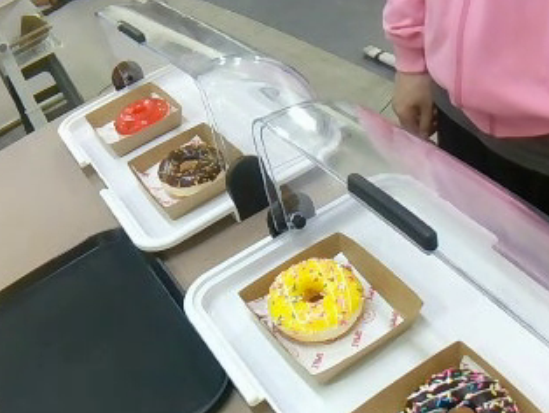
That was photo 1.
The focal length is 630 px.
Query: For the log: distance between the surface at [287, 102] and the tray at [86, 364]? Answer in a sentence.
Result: It comes to 0.353 m.
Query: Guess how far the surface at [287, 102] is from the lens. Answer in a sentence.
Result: I'd estimate 0.644 m.
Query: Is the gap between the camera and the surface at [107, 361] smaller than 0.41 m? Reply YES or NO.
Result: NO.
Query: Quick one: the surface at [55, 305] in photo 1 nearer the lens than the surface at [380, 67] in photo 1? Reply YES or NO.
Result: YES.
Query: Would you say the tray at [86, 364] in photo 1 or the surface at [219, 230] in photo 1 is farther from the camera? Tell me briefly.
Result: The surface at [219, 230] in photo 1, I'd say.
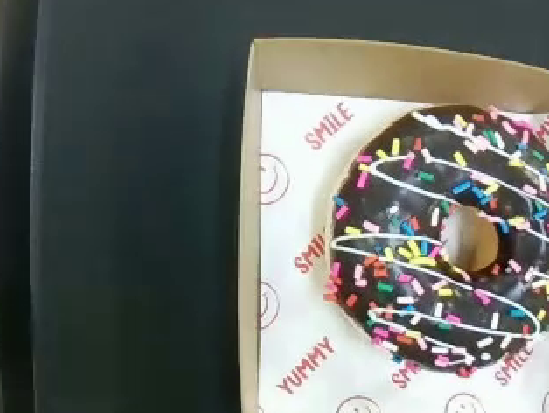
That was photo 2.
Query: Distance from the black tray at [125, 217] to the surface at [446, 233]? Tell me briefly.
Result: approx 0.114 m
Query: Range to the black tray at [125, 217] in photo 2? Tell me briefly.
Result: Around 0.221 m.
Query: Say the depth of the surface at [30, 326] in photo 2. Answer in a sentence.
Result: The camera is 0.214 m from the surface at [30, 326] in photo 2.
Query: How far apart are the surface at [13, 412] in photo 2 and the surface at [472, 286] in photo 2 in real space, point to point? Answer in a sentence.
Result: The distance is about 0.169 m.
